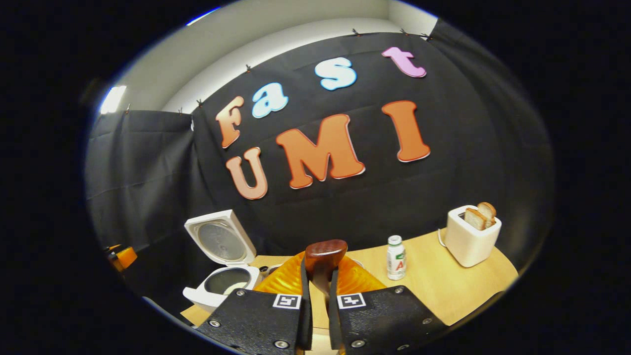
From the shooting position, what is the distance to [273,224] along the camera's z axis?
0.841 m

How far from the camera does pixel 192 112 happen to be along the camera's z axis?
0.969 meters

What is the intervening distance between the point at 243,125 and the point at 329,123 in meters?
0.509

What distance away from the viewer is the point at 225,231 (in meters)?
0.413

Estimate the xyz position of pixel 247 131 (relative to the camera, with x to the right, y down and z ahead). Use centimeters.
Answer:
(-38.6, -29.5, 80.1)

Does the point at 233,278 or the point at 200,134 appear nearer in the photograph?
the point at 233,278

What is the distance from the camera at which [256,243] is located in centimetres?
91.1

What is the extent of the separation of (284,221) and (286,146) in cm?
44.8

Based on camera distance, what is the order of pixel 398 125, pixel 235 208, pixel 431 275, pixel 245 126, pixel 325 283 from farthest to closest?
pixel 235 208 > pixel 245 126 > pixel 398 125 > pixel 431 275 > pixel 325 283

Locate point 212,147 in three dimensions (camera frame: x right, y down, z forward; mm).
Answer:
(-711, -243, 912)

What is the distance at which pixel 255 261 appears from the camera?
2.534ft

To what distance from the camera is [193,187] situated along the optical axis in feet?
2.827

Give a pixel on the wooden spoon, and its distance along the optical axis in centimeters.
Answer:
(325, 256), 9.6 centimeters

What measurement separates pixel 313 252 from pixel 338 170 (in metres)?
0.592

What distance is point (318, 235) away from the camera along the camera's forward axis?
760 mm

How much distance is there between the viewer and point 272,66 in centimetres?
69.5

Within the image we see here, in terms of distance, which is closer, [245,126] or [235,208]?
[245,126]

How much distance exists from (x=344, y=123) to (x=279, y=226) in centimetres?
68.9
